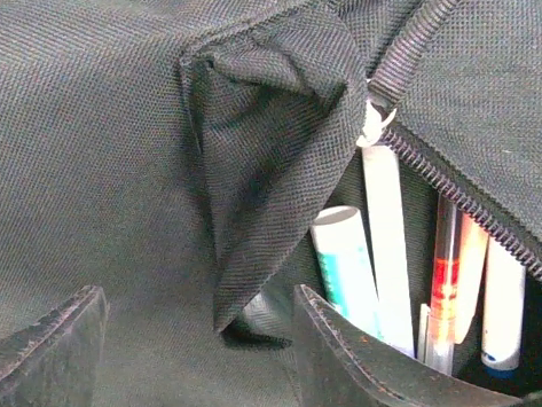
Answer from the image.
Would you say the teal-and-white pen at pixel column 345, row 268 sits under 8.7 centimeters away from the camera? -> No
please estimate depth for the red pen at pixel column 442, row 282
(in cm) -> 20.7
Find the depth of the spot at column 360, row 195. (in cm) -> 19.5
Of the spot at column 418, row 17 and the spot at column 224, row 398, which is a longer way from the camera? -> spot at column 224, row 398
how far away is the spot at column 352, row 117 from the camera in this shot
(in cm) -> 13.6
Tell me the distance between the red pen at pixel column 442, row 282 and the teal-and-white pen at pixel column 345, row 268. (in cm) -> 4.5
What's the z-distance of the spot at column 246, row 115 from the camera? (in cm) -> 15.7
